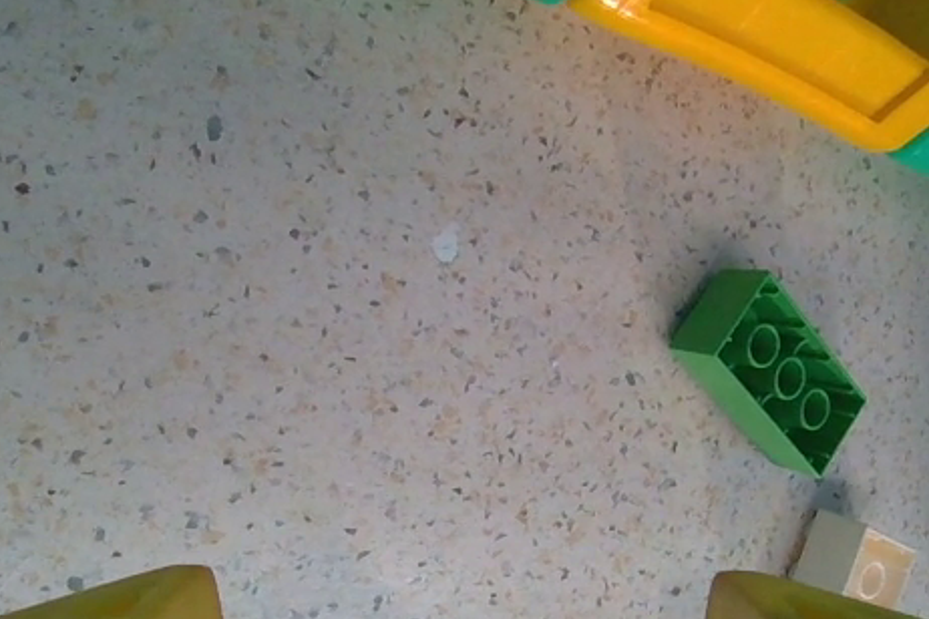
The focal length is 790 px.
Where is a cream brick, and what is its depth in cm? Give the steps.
Location: (853, 555)
Endpoints: (803, 541), (908, 576)
Size in the image = √((908 − 803)² + (576 − 541)²) = 111 px
Real size ≈ 3.8 cm
Distance = focal length × real size / size in the image = 790 × 3.8 / 111 = 27.0 cm
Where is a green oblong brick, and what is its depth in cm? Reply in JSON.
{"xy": [771, 370], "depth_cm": 23.3}
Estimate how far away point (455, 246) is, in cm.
20.5
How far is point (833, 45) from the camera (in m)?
0.20
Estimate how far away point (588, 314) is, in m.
0.23
